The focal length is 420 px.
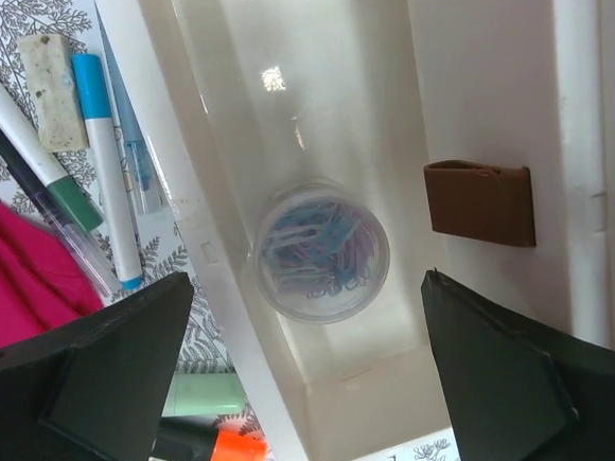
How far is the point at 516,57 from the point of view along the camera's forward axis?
90 mm

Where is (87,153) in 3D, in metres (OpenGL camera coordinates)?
(-0.116, 0.041, -0.219)

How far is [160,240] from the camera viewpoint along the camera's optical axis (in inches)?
9.21

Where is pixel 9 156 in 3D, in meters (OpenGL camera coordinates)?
(-0.150, 0.037, -0.207)

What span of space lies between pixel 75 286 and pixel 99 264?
0.058 ft

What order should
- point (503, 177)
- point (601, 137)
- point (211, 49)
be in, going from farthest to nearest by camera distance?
point (211, 49) > point (503, 177) > point (601, 137)

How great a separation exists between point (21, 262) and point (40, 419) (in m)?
0.187

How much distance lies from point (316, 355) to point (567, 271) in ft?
0.626

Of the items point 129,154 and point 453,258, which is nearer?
point 453,258

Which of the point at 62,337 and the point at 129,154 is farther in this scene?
the point at 129,154

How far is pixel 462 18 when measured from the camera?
107mm

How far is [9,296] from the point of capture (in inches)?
8.51

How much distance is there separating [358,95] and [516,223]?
0.142m

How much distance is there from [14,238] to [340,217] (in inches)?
6.86

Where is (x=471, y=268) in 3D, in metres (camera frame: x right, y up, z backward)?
(0.054, -0.012, -0.136)

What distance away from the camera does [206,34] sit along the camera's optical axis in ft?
0.684

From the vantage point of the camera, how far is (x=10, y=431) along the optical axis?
62 mm

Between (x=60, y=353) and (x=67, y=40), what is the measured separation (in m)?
0.183

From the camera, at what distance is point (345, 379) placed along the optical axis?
0.255 meters

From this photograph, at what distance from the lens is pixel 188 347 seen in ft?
0.829

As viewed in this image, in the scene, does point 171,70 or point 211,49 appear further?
point 211,49

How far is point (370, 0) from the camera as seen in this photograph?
0.211 m

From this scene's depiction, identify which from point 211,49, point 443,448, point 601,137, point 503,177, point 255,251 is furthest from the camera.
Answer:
point 443,448
